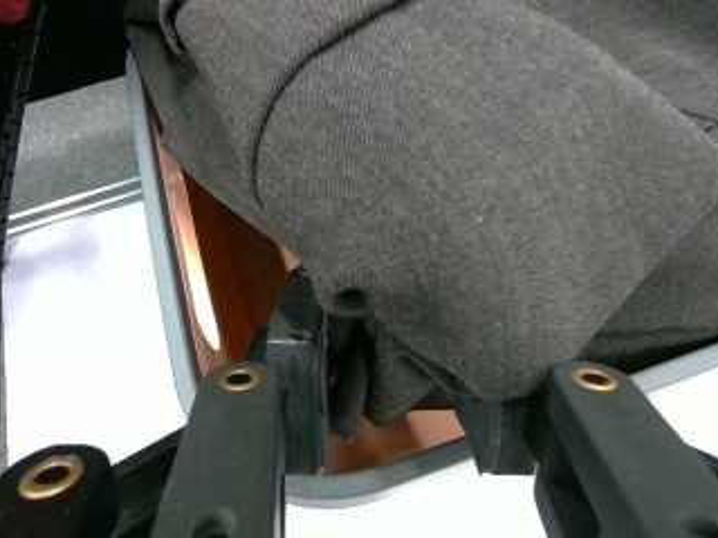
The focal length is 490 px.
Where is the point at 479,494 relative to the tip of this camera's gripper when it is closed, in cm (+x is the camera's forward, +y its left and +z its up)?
(6.8, -3.8, -7.7)

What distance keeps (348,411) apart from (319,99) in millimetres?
58

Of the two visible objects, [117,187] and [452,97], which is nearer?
[452,97]

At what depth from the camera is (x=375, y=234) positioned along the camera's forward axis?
2.78 inches

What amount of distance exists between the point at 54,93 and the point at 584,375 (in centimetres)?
145.3

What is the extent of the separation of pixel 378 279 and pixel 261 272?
161mm

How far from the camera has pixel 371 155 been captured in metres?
0.070

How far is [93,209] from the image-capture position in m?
1.039

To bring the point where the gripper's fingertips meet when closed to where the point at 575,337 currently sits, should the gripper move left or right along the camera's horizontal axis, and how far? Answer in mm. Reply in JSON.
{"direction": "right", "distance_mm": 27}

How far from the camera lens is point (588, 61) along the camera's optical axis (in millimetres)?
73

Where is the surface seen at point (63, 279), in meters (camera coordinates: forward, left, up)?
(0.229, 0.142, -0.005)

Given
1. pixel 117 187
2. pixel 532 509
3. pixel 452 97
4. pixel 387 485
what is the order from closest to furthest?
pixel 452 97
pixel 387 485
pixel 532 509
pixel 117 187

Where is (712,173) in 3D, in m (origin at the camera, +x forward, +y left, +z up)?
(0.077, -0.055, 0.015)

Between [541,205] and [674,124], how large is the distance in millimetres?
25

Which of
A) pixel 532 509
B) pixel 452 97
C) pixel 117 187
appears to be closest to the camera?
pixel 452 97

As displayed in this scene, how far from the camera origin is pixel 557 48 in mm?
73

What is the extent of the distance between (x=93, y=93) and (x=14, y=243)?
1.210m

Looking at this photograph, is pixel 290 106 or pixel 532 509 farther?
pixel 532 509

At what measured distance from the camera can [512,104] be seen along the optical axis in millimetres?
72

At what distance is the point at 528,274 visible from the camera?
0.232 feet

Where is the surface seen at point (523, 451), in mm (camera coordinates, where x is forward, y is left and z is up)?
(81, -27, -30)

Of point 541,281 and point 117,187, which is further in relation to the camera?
point 117,187

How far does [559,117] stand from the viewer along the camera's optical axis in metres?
0.072

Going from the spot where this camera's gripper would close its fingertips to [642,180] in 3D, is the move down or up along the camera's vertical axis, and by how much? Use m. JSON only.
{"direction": "up", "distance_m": 0.020}

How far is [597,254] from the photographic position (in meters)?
0.075

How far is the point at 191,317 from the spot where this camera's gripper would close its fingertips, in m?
0.055
